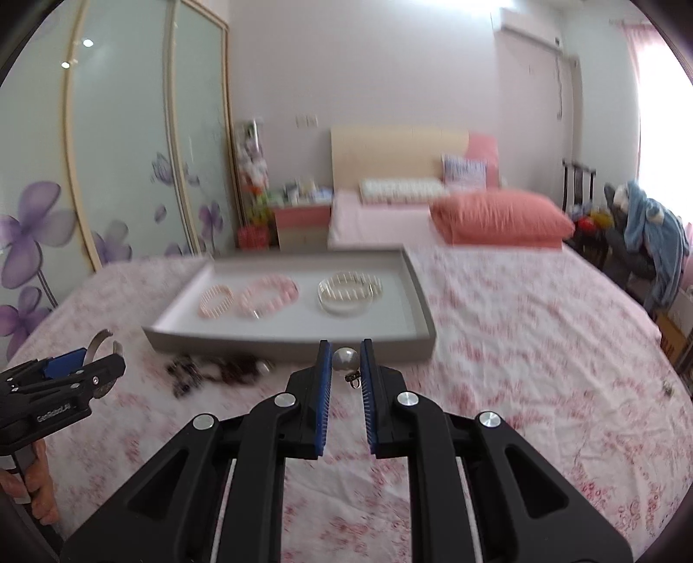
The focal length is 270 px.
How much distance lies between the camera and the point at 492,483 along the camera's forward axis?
4.5 cm

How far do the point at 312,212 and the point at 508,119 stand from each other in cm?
205.1

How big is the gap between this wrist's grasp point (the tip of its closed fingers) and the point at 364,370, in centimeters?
3.0

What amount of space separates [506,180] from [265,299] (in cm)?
259.0

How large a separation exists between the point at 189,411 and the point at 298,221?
1920 mm

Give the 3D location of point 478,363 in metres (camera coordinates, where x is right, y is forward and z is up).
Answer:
(0.134, 0.238, -0.083)

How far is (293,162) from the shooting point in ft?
6.949

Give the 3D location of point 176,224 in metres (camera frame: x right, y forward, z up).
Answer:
(-1.041, 1.377, 0.351)

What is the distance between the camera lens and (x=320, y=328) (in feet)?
0.990

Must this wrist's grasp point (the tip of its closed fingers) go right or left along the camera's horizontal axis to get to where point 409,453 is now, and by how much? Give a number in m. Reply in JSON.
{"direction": "right", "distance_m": 0.018}

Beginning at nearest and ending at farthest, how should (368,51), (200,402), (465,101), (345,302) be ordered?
1. (200,402)
2. (345,302)
3. (368,51)
4. (465,101)

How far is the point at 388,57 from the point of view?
5.354 ft

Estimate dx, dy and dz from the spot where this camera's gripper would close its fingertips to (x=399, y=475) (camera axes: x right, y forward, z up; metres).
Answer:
(0.037, 0.023, -0.102)

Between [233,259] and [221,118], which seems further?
[221,118]

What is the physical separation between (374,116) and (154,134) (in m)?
1.670

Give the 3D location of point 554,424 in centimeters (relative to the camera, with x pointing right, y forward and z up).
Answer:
(18.6, 15.7, -12.7)

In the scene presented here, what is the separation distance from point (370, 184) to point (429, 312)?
6.109 feet

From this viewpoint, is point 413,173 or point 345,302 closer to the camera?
point 345,302

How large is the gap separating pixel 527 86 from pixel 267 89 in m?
2.471

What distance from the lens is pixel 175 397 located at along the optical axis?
208 millimetres

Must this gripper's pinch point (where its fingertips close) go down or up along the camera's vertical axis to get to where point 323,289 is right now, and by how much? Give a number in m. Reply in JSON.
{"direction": "up", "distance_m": 0.026}

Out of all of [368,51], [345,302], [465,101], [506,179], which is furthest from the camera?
[506,179]

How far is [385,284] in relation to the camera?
37.6 cm

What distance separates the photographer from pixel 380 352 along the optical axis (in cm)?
23.9

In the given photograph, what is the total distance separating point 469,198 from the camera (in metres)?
1.177

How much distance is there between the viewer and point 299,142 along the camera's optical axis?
2031mm

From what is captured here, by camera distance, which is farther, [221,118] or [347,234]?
[221,118]
